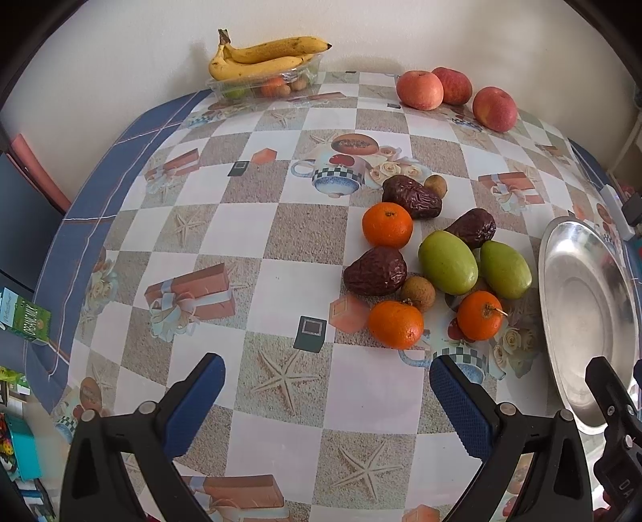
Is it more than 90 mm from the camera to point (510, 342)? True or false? true
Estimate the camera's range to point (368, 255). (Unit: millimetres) ~166 mm
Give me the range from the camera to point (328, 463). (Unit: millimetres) ~136 mm
